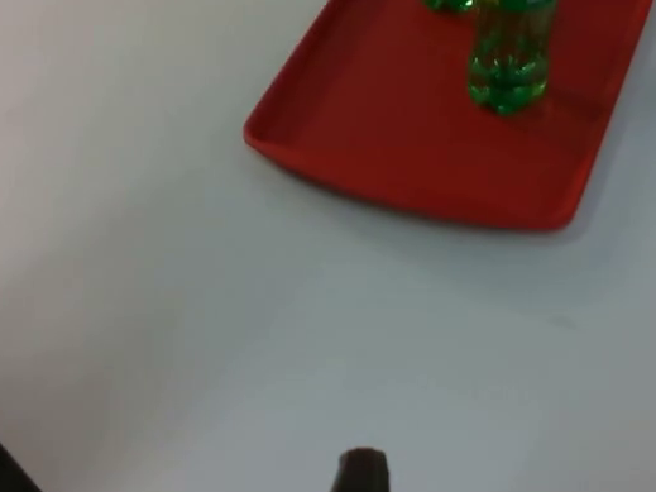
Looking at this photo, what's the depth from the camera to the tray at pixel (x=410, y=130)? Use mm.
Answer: 605 mm
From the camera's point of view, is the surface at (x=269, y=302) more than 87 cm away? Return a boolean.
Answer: false
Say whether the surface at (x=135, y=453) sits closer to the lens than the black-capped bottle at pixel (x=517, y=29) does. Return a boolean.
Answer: true
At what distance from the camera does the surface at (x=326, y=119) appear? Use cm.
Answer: 62.1 cm
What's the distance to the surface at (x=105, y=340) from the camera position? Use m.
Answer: 0.515 m
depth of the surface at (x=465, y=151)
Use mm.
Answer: 586 mm
